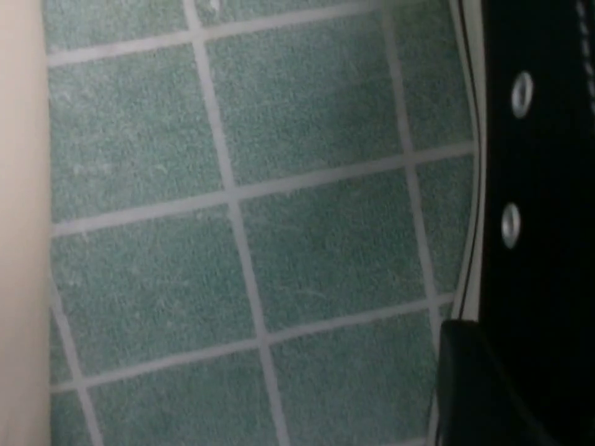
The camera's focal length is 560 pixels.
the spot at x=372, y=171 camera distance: 14.7 cm.
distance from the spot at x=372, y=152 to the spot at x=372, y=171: 0.5 cm.
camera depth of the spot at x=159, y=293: 14.7 cm.
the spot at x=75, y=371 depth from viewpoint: 14.8 cm.
